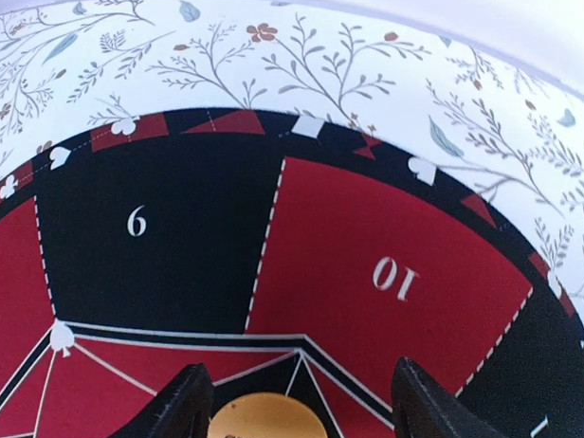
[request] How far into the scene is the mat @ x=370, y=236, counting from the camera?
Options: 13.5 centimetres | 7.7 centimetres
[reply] 13.5 centimetres
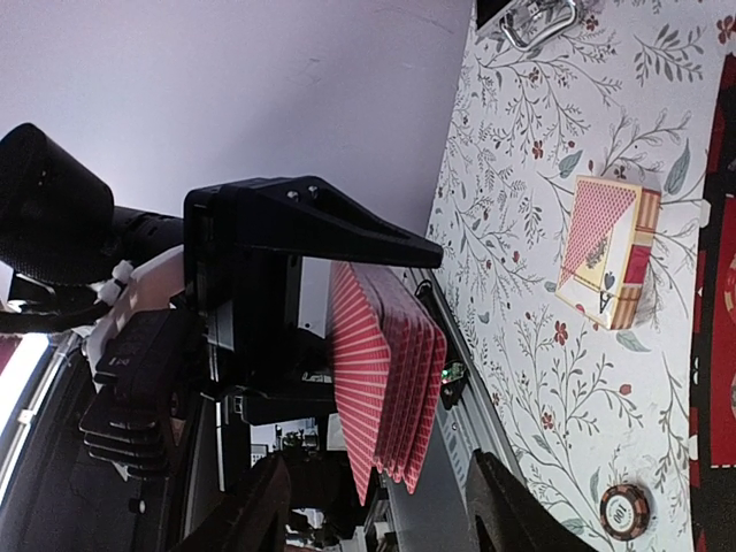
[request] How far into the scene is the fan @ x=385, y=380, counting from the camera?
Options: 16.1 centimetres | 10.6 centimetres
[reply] 10.6 centimetres
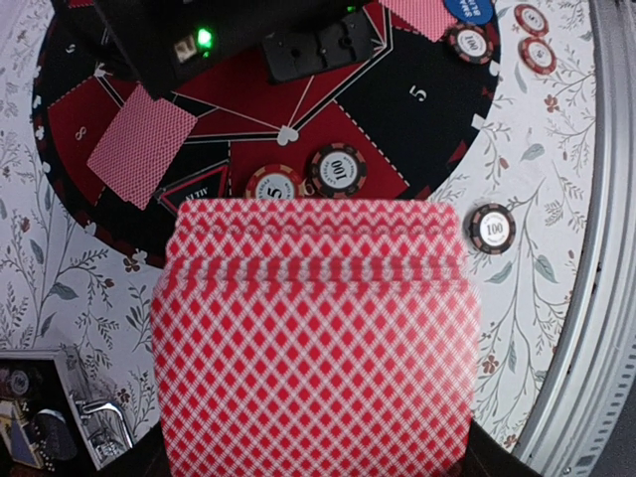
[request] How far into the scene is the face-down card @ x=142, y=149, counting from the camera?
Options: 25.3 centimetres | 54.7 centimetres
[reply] 25.3 centimetres
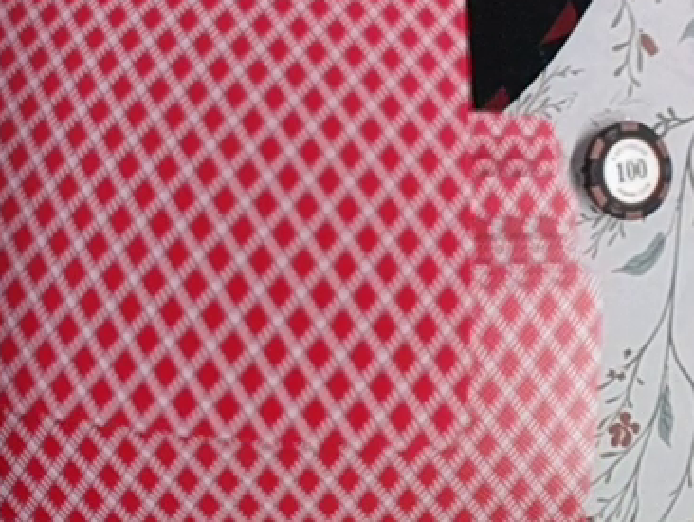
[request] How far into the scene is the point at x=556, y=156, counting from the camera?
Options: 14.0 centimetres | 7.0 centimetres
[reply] 7.0 centimetres
